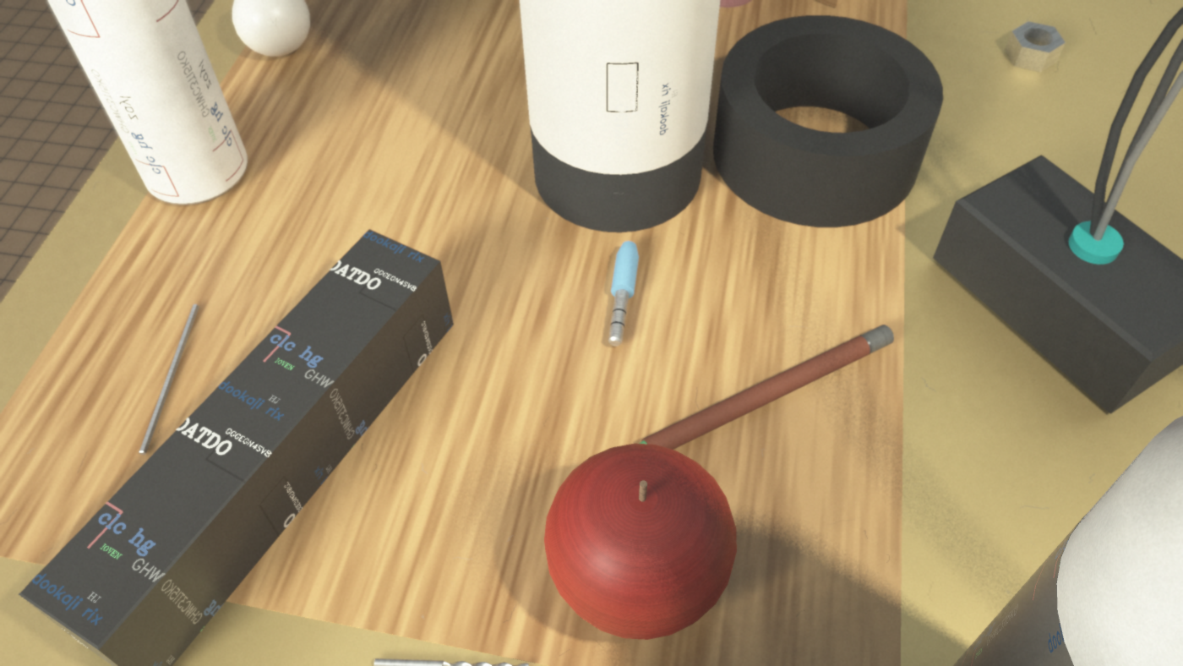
(1) Given 70 centimeters, is the box at (246, 460) nearer the camera than that?
Solution: Yes.
(2) Report the depth value at the nut at (1034, 46).
Solution: Roughly 54.6 centimeters.
(3) Roughly how far is pixel (222, 556) from the box at (246, 460) in the actual scene?
Solution: Roughly 3.7 centimeters.
(4) i need the depth for the pen at (771, 389)
Solution: Roughly 41.5 centimeters.
